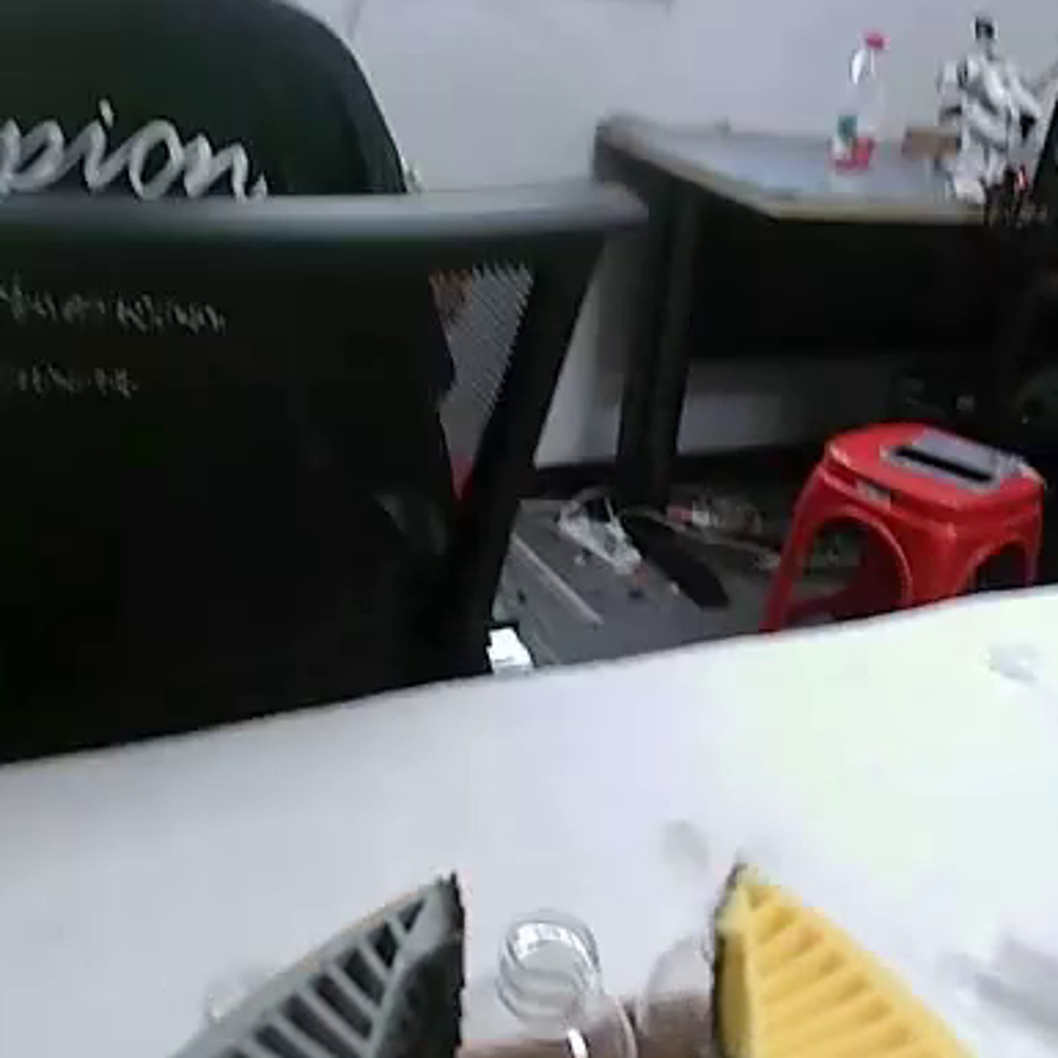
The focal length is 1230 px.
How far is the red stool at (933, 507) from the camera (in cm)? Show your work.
Actual size ≈ 33.3 cm
Edges: (789, 536), (1042, 486)
Size in the image = √((1042 - 789)² + (536 - 486)²) = 258 px
Depth = focal length · actual size / size in the image = 1230 · 33.3 / 258 = 158.8 cm
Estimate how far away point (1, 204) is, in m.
0.418
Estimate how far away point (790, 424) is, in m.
2.407
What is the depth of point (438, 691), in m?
0.514
